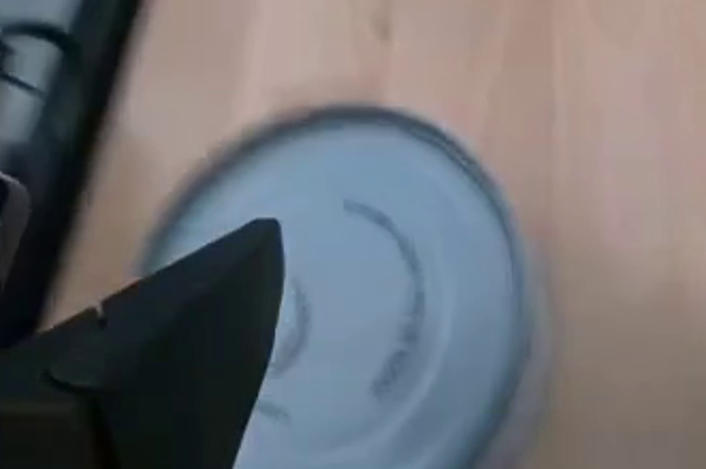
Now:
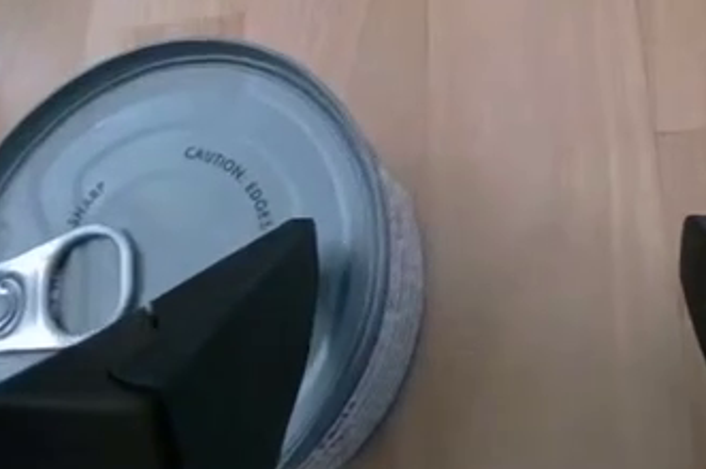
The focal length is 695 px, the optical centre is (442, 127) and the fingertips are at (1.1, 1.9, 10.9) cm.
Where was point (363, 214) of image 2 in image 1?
[503, 272]
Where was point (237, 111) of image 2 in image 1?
[390, 173]
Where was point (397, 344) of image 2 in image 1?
[528, 397]
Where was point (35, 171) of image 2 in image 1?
[209, 216]
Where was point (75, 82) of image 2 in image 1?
[248, 141]
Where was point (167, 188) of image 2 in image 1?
[327, 238]
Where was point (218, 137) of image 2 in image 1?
[372, 194]
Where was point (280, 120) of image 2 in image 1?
[426, 181]
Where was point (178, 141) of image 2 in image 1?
[336, 196]
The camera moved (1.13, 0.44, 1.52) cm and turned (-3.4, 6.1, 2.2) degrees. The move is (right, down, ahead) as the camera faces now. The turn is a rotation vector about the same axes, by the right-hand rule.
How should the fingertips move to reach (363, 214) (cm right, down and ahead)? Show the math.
Match in image 1: (503, 272)
Lens distortion: small
With the camera's turn undone = (503, 272) rotated by (3.4, -6.1, -2.2) degrees = (433, 228)
Parallax in x = 433 - 363 = 70 px
Pixels from centre = 433 - 442 = -9 px
Depth = (focal length * move right - pixels from centre * move ahead) / parallax = (695 * 1.13 - (-9) * 1.52) / 70 = (785.35 - (-13.68)) / 70 = 799.03 / 70 = 11.4 cm
Right of the camera = (x - centre x) * depth / focal length = (363 - 442) * 11.4 / 695 = -1.3 cm
Down from the camera = (y - centre y) * depth / focal length = (214 - 127) * 11.4 / 695 = 1.4 cm
From the fingertips = (right, down, depth) - fingertips = (-1.3, 1.4, 11.4) - (1.1, 1.9, 10.9) = (-2.4, -0.5, 0.5) cm
Between the fingers? maybe
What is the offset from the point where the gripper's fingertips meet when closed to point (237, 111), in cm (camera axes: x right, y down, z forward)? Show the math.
Match in image 1: (390, 173)
Lens distortion: small
With the camera's turn undone = (390, 173) rotated by (3.4, -6.1, -2.2) degrees = (316, 135)
Parallax in x = 316 - 237 = 79 px
Pixels from centre = 316 - 442 = -126 px
Depth = (focal length * move right - pixels from centre * move ahead) / parallax = (695 * 1.13 - (-126) * 1.52) / 79 = (785.35 - (-191.52)) / 79 = 976.87 / 79 = 12.4 cm
Right of the camera = (x - centre x) * depth / focal length = (237 - 442) * 12.4 / 695 = -3.7 cm
Down from the camera = (y - centre y) * depth / focal length = (111 - 127) * 12.4 / 695 = -0.3 cm
From the fingertips = (right, down, depth) - fingertips = (-3.7, -0.3, 12.4) - (1.1, 1.9, 10.9) = (-4.8, -2.2, 1.5) cm
Between the fingers? no
